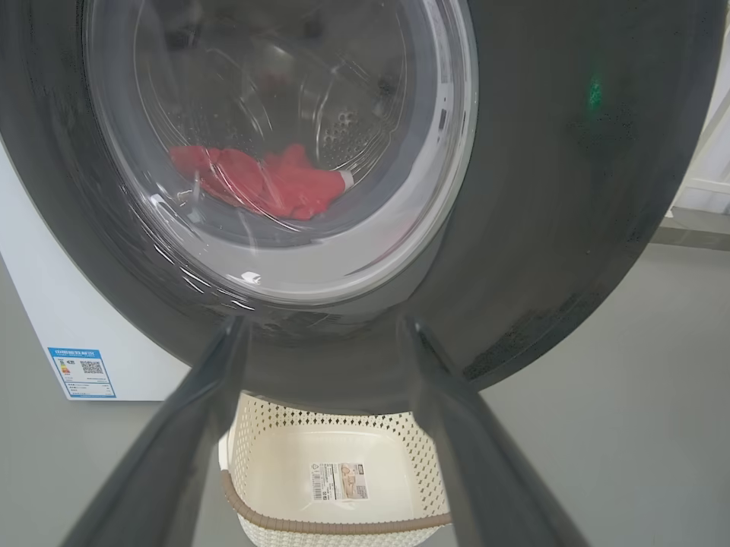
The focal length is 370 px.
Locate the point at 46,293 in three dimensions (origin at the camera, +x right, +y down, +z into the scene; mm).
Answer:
(-373, 24, 391)

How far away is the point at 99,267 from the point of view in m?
0.341

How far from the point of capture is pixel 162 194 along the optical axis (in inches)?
14.53

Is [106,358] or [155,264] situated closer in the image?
[155,264]

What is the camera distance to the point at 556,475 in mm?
601

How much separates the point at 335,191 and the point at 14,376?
1.931 feet

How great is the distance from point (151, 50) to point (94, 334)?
347 mm

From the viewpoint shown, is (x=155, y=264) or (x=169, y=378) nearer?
(x=155, y=264)

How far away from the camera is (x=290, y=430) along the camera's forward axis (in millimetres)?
561

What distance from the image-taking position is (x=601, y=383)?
0.796 m

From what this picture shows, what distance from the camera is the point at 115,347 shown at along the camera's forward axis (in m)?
0.458

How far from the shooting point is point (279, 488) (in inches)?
19.38

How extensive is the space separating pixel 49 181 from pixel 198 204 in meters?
0.138

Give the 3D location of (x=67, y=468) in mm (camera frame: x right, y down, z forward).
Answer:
(-392, 260, 444)

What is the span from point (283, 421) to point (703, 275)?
1.459 meters

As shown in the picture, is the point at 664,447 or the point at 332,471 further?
the point at 664,447

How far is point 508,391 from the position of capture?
0.722 m

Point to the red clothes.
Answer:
(268,183)
